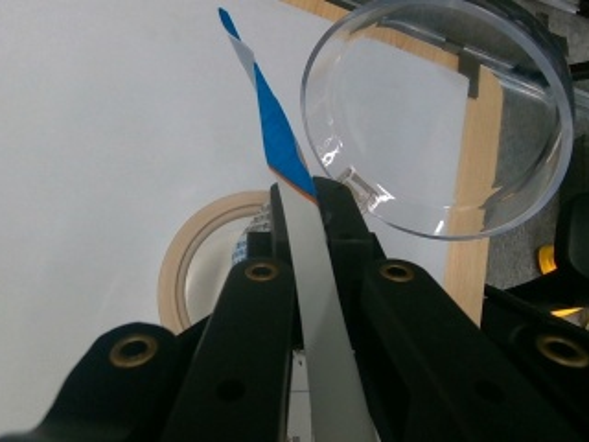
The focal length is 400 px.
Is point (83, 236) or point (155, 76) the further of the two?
point (155, 76)

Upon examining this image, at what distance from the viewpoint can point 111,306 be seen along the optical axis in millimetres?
221

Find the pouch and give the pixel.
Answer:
[280,146]

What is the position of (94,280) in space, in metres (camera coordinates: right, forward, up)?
(-0.114, 0.222, -0.034)

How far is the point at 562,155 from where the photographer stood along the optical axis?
0.330 feet

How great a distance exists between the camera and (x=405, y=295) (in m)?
0.07

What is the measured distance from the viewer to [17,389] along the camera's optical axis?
199 millimetres

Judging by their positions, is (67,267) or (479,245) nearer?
(67,267)

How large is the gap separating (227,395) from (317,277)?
36 mm

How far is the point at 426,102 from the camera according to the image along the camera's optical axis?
0.32 metres

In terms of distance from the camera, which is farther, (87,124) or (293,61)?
(293,61)

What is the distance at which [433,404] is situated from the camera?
53mm

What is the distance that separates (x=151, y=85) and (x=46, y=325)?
6.34 inches

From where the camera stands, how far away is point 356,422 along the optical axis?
6.4cm

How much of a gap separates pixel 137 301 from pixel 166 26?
0.626 feet

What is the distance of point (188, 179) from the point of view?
0.826ft

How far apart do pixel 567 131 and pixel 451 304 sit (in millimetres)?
59

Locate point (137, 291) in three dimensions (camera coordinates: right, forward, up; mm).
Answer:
(-91, 226, -41)
